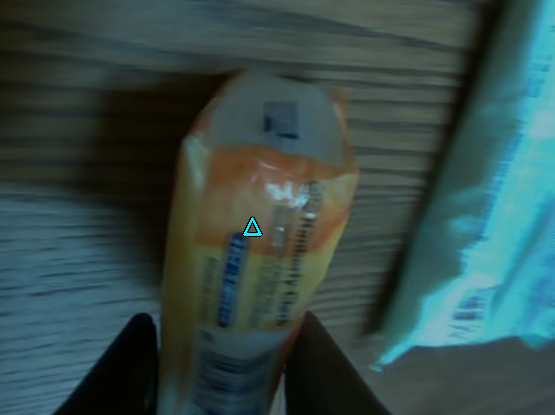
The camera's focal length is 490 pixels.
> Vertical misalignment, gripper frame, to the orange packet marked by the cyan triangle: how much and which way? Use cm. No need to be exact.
Viewed through the wrist-mounted camera, the orange packet marked by the cyan triangle is displaced vertically from the gripper's boresight by 4 centimetres up.
